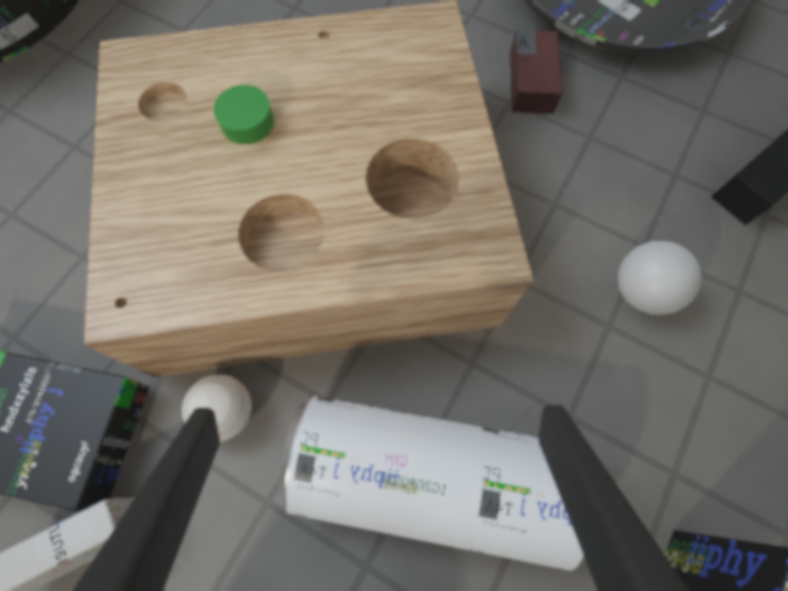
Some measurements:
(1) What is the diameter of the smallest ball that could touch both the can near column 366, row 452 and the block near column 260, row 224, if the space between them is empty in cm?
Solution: 2.9 cm
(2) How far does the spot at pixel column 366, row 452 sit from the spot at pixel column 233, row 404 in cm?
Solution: 7.3 cm
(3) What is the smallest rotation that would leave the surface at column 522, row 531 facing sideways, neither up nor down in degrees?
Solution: 58 deg
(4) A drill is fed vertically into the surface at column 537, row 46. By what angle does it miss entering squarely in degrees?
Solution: 0 deg
